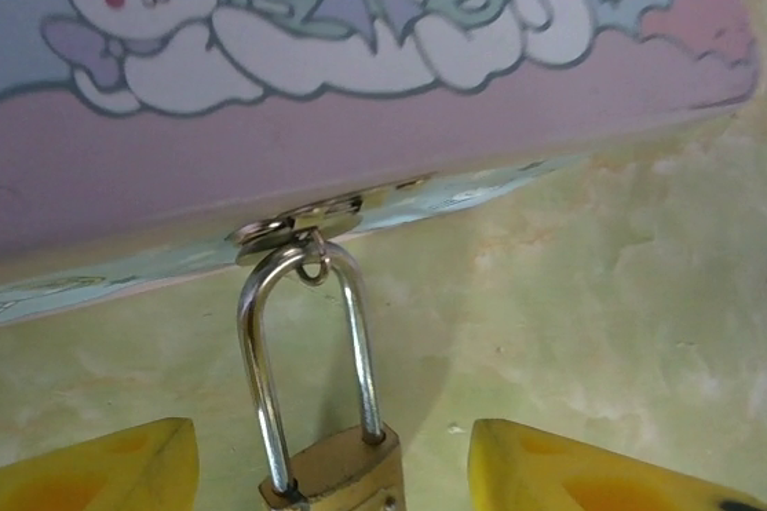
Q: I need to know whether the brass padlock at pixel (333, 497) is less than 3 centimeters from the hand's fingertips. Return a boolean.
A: True
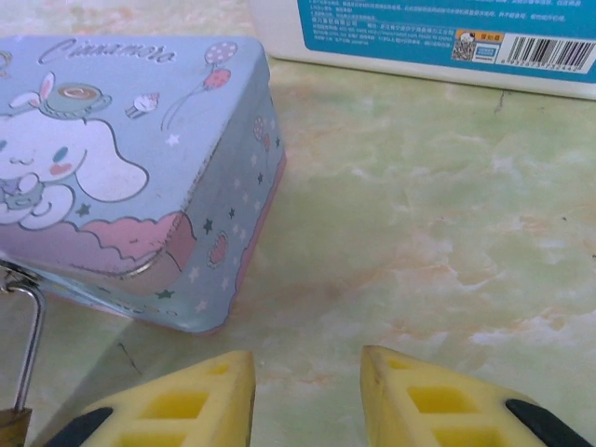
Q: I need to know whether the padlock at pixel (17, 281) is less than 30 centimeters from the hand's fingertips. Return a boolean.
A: True
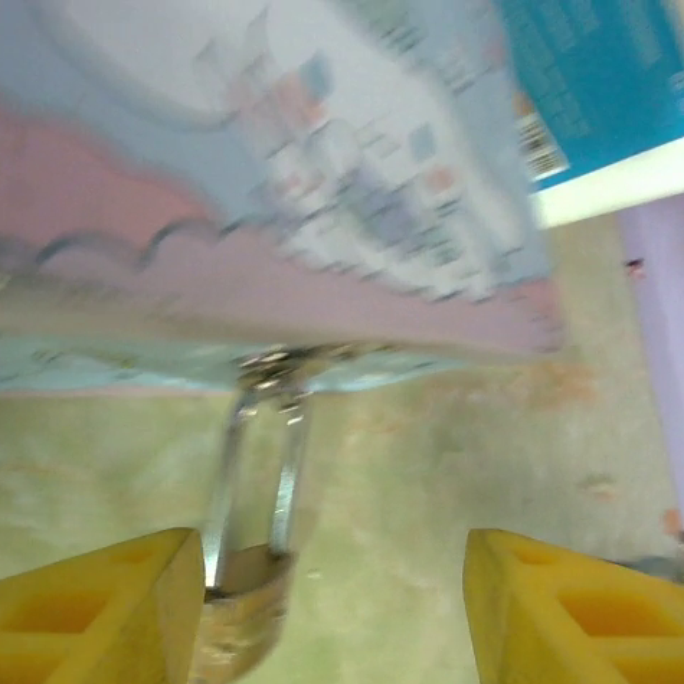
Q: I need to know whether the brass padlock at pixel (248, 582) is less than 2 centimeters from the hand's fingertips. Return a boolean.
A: False
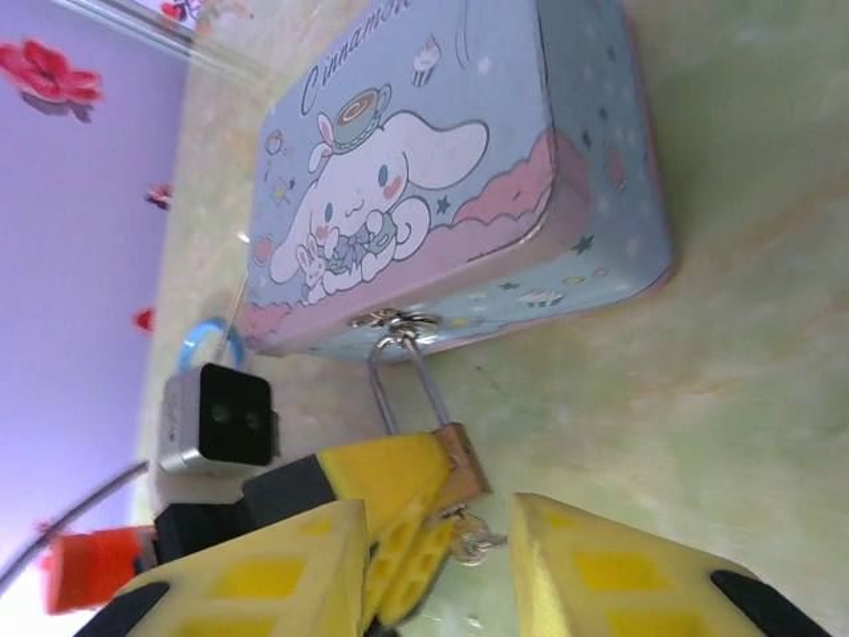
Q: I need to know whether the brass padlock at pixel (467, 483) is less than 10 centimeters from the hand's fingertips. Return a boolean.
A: True
